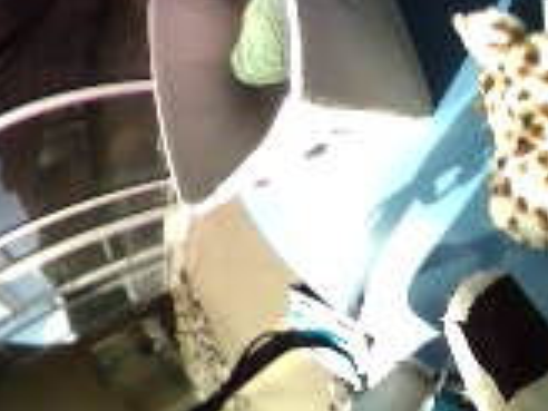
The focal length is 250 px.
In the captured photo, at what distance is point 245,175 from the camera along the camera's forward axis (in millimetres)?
190

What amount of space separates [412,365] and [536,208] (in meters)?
0.345

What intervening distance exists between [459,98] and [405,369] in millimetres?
390

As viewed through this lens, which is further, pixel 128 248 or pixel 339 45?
pixel 128 248

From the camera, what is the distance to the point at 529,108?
0.088 metres

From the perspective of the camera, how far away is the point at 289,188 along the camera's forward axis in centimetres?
39.5

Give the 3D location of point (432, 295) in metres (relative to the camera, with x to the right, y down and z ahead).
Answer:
(0.174, 0.100, 0.232)

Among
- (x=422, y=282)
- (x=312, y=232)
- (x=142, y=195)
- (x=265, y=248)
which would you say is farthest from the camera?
(x=142, y=195)

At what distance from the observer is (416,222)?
0.236 m

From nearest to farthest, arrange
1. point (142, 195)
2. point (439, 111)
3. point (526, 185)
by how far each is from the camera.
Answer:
1. point (526, 185)
2. point (439, 111)
3. point (142, 195)

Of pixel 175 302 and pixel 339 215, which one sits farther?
pixel 175 302

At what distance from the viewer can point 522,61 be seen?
0.272ft

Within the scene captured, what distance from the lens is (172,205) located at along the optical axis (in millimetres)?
2887

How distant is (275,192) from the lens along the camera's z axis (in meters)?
0.427

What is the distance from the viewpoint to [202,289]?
12.190 ft

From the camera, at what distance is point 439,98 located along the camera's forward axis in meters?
0.192

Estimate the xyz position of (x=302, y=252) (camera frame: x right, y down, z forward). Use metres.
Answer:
(0.044, 0.075, 0.407)

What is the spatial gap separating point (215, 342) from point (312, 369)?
2.871 m

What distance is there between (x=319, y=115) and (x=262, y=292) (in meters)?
2.231

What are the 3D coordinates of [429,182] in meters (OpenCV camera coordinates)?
(0.147, -0.028, 0.216)

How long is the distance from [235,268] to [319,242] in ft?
7.432

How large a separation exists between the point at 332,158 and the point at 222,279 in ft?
9.254

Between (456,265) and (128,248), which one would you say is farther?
(128,248)
